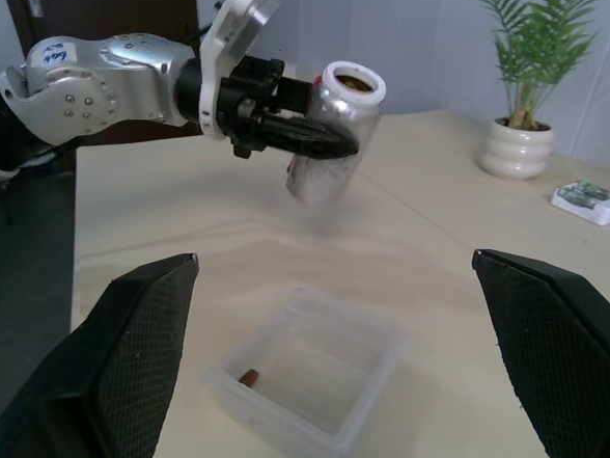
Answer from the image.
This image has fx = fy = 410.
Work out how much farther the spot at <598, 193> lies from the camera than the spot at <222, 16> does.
roughly 27.0 cm
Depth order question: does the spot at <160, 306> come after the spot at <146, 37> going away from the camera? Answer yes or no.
no
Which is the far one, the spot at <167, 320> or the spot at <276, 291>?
the spot at <276, 291>
